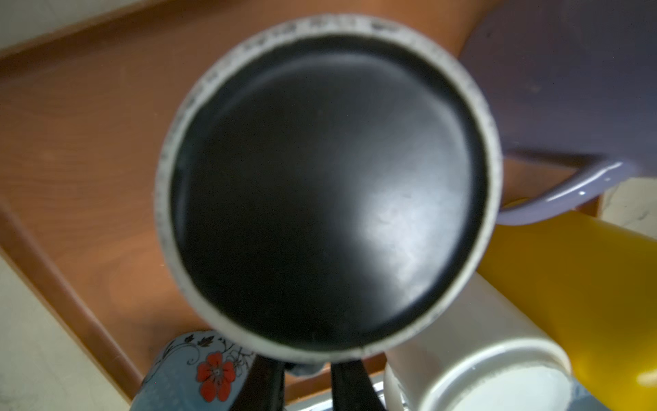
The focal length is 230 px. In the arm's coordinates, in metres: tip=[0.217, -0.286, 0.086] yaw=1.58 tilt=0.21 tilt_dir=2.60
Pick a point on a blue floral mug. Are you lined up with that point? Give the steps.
Blue floral mug: at (197, 374)
Where the gripper would land: (301, 244)
Offset right in the picture ≈ -0.070 m
Offset up in the picture ≈ -0.067 m
Picture right, in the arm's axes = (cos(yaw), sin(yaw)) = (cos(1.58), sin(1.58)) = (-0.009, 1.000)
Picture up, in the arm's axes = (-sin(yaw), cos(yaw)) = (-1.000, -0.009)
Move = offset right * picture right + offset up * picture up = -0.070 * (-0.009, 1.000) + (-0.067) * (-1.000, -0.009) = (0.068, -0.069) m
Target = tip + move = (0.217, -0.286) + (0.068, -0.069) = (0.285, -0.355) m
Length of the move = sqrt(0.068^2 + (-0.069)^2) = 0.097 m
Lined up (within 0.02 m)? 0.097 >= 0.02, so no
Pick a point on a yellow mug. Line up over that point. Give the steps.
Yellow mug: at (571, 267)
Where the gripper would land: (301, 244)
Offset right in the picture ≈ 0.139 m
Offset up in the picture ≈ 0.008 m, ignoring height (the point only appears below the landing spot because of the viewpoint)
Picture right, in the arm's axes = (cos(yaw), sin(yaw)) = (cos(1.58), sin(1.58)) = (-0.009, 1.000)
Picture up, in the arm's axes = (-sin(yaw), cos(yaw)) = (-1.000, -0.009)
Move = offset right * picture right + offset up * picture up = 0.139 * (-0.009, 1.000) + 0.008 * (-1.000, -0.009) = (-0.009, 0.139) m
Target = tip + move = (0.217, -0.286) + (-0.009, 0.139) = (0.208, -0.147) m
Length of the move = sqrt((-0.009)^2 + 0.139^2) = 0.139 m
Lined up to begin with (within 0.02 m)? 0.139 >= 0.02, so no
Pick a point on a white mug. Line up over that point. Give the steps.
White mug: at (482, 361)
Where the gripper would land: (301, 244)
Offset right in the picture ≈ 0.076 m
Offset up in the picture ≈ -0.019 m
Picture right, in the arm's axes = (cos(yaw), sin(yaw)) = (cos(1.58), sin(1.58)) = (-0.009, 1.000)
Picture up, in the arm's axes = (-sin(yaw), cos(yaw)) = (-1.000, -0.009)
Move = offset right * picture right + offset up * picture up = 0.076 * (-0.009, 1.000) + (-0.019) * (-1.000, -0.009) = (0.018, 0.076) m
Target = tip + move = (0.217, -0.286) + (0.018, 0.076) = (0.235, -0.210) m
Length of the move = sqrt(0.018^2 + 0.076^2) = 0.078 m
Lined up to begin with (within 0.02 m)? 0.078 >= 0.02, so no
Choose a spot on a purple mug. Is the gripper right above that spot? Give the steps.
Purple mug: at (559, 60)
Where the gripper would land: (301, 244)
Offset right in the picture ≈ 0.098 m
Offset up in the picture ≈ 0.097 m
Picture right, in the arm's axes = (cos(yaw), sin(yaw)) = (cos(1.58), sin(1.58)) = (-0.009, 1.000)
Picture up, in the arm's axes = (-sin(yaw), cos(yaw)) = (-1.000, -0.009)
Move = offset right * picture right + offset up * picture up = 0.098 * (-0.009, 1.000) + 0.097 * (-1.000, -0.009) = (-0.098, 0.097) m
Target = tip + move = (0.217, -0.286) + (-0.098, 0.097) = (0.119, -0.189) m
Length of the move = sqrt((-0.098)^2 + 0.097^2) = 0.138 m
Lined up (within 0.02 m)? 0.138 >= 0.02, so no
